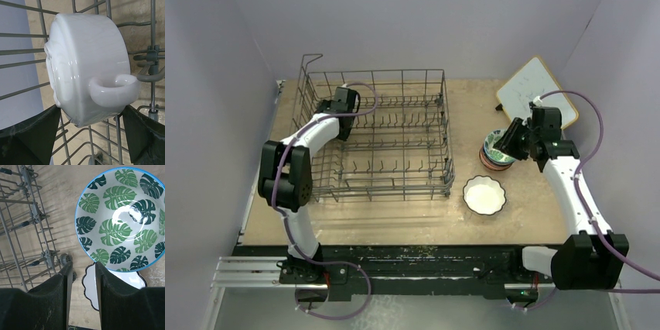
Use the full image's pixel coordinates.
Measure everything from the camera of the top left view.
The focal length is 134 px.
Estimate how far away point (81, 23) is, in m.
0.095
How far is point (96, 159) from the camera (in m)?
0.246
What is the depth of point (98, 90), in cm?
8.1
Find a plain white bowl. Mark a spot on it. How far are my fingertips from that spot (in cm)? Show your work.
Where the fingertips would meet: pixel (91, 106), depth: about 14.8 cm
Plain white bowl: pixel (87, 52), depth: about 8.7 cm
Forward = object depth - fingertip depth = 8.7 - 14.8 = -6.1 cm
Right of the fingertips: about 0.1 cm
Down from the fingertips: about -4.5 cm
Straight-line distance = sqrt(forward^2 + right^2 + down^2) = sqrt((-6.1)^2 + 0.1^2 + (-4.5)^2) = 7.6 cm
